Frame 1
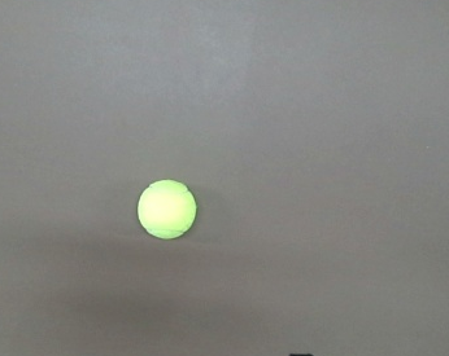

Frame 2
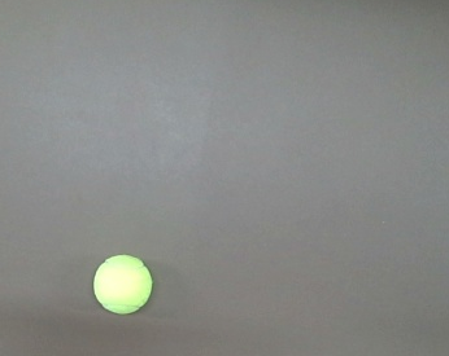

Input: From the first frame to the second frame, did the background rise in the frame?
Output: No.
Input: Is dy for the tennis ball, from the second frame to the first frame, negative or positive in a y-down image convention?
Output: Negative.
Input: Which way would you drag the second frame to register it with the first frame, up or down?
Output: Up.
